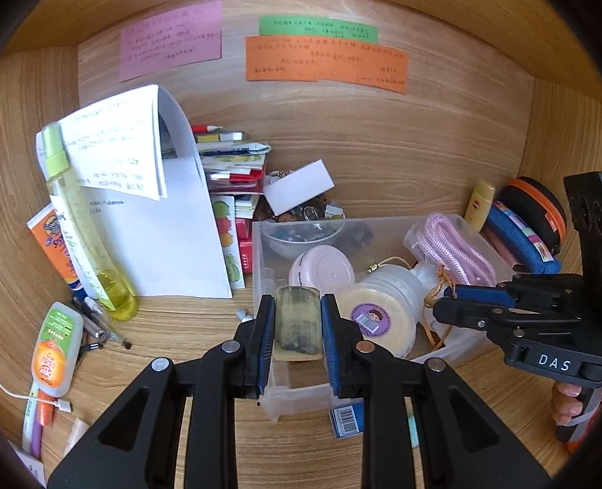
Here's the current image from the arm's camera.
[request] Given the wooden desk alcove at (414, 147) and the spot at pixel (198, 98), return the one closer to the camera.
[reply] spot at pixel (198, 98)
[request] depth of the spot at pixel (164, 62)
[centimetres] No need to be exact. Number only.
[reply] 19
